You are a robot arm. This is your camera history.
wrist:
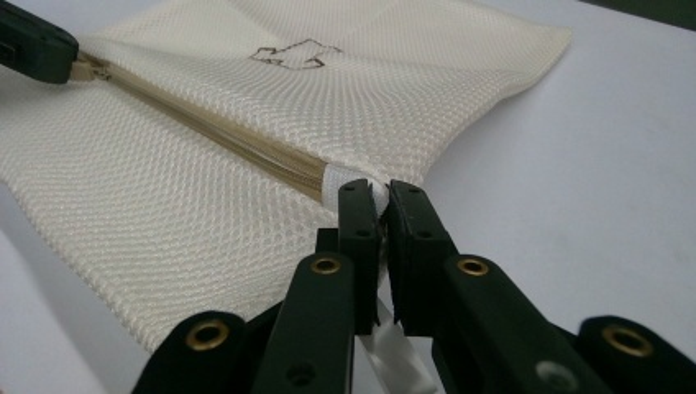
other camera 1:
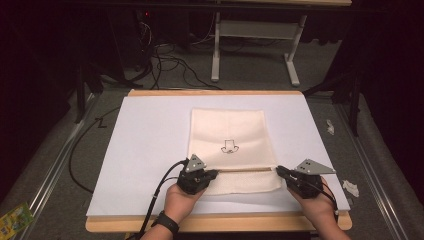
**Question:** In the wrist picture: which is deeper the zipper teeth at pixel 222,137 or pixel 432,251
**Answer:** zipper teeth at pixel 222,137

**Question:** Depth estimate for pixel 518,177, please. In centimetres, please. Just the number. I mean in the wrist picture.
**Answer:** 20.0

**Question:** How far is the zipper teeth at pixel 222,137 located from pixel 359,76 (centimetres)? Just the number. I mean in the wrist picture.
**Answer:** 10.0

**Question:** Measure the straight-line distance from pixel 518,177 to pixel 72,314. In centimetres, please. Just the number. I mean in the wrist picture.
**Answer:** 22.4

